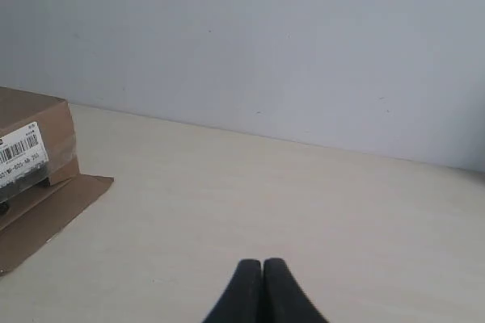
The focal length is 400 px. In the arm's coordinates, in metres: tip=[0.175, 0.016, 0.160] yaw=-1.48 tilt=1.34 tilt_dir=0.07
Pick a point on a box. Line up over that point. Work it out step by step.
Box: at (32, 133)
Where the gripper would land: below the image
Offset right in the image ≈ -0.214 m
Offset up in the image ≈ 0.279 m
Image right, in the arm's axes = (cos(yaw), sin(yaw)) = (cos(-1.48), sin(-1.48)) = (0.091, -0.996)
Image up, in the arm's axes = (-sin(yaw), cos(yaw)) = (0.996, 0.091)
Move = offset right * image right + offset up * image up = -0.214 * (0.091, -0.996) + 0.279 * (0.996, 0.091) = (0.258, 0.239) m
Goal = tip + move = (0.175, 0.016) + (0.258, 0.239) = (0.433, 0.255) m
Distance to move = sqrt(0.258^2 + 0.239^2) = 0.352 m
Lined up already (within 0.02 m)? 0.352 >= 0.02, so no
